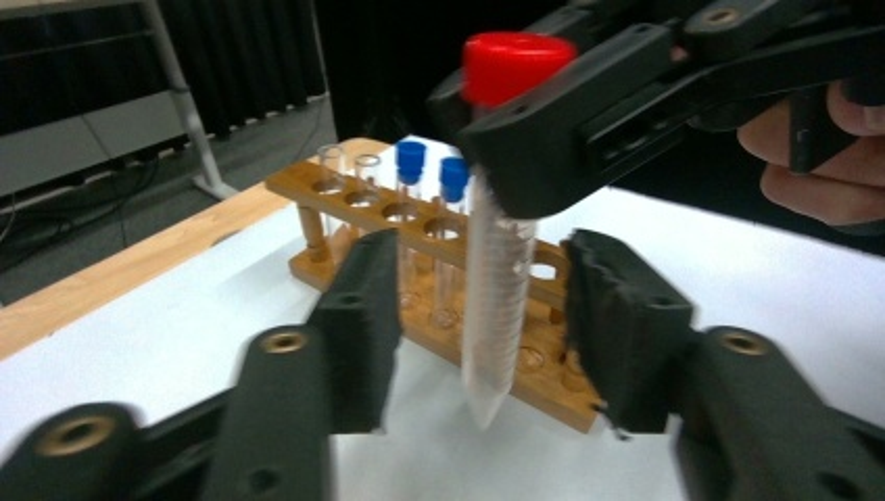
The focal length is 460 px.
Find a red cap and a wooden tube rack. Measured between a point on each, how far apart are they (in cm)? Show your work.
Red cap: at (512, 57), depth ≈ 9.3 cm
Wooden tube rack: at (552, 385), depth ≈ 25.0 cm
Offset in the image plane ≈ 12.2 cm
Depth offset = 25.0 − 9.3 = 15.7 cm
Straight-line distance = √(offset in the image plane² + depth offset²) = √(12.2² + 15.7²) = 19.9 cm
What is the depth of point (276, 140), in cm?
212.0
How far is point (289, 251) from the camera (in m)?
0.381
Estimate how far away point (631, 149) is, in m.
0.088
